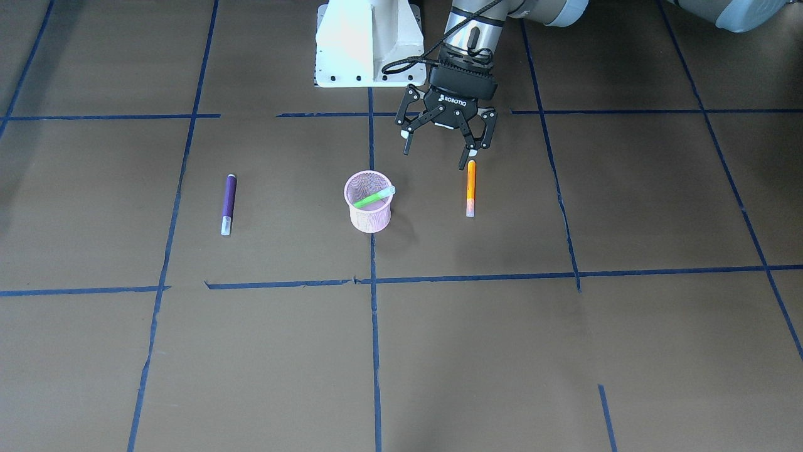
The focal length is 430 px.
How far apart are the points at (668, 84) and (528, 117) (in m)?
0.38
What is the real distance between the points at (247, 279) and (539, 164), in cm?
66.0
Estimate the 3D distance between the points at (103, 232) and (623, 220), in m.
1.05
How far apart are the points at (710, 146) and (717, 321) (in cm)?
42.1
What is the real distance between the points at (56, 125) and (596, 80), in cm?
124.3
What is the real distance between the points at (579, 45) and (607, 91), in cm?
15.5
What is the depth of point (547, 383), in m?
0.77
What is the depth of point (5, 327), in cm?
77.1
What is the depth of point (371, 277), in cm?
83.8
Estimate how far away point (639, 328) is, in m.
0.82
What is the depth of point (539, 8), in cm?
58.7
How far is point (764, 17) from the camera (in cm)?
72.2
